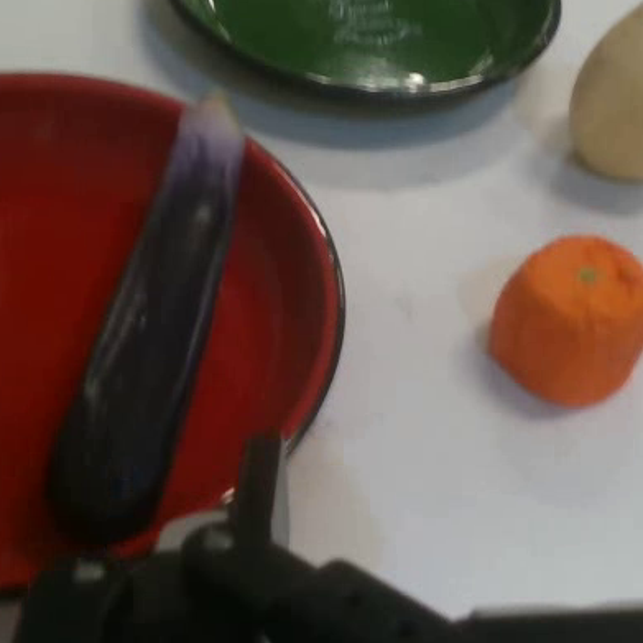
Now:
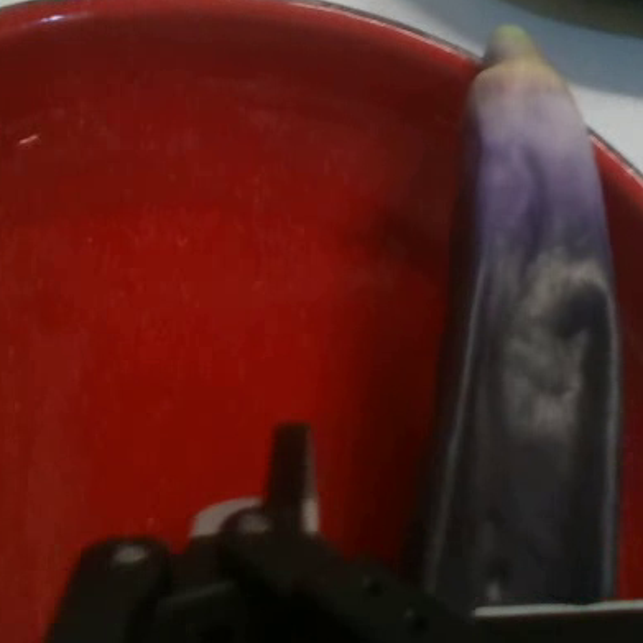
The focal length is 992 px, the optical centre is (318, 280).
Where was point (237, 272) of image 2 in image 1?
[50, 227]
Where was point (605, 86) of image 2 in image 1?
[298, 141]
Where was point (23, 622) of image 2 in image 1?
out of view
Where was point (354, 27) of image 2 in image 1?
[121, 92]
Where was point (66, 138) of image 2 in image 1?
out of view
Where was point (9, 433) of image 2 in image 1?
out of view
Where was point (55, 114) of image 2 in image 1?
out of view
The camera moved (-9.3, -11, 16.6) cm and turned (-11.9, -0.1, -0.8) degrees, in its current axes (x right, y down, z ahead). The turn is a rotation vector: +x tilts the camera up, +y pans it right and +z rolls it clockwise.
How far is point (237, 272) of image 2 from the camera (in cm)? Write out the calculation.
In image 1: (50, 227)
Lens distortion: small
With the camera's turn undone = (50, 227) rotated by (11.9, 0.1, 0.8) degrees = (45, 11)
Shift in y = 11 - 272 = -261 px
Pixels from centre = 11 - 280 = -269 px
Depth = (focal length × move down - pixels from centre × move ahead) / shift = (992 × (-11) - (-269) × 16.6) / (-261) = (-10912 - (-4465.4)) / (-261) = -6446.6 / (-261) = 24.7 cm
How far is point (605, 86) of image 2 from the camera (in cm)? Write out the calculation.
In image 1: (298, 141)
Lens distortion: small
With the camera's turn undone = (298, 141) rotated by (11.9, 0.1, 0.8) degrees = (302, -79)
Shift in x = 302 - 605 = -303 px
Pixels from centre = 302 - 318 = -16 px
Depth = (focal length × move right - pixels from centre × move ahead) / shift = (992 × (-9.3) - (-16) × 16.6) / (-303) = (-9225.6 - (-265.6)) / (-303) = -8960 / (-303) = 29.6 cm
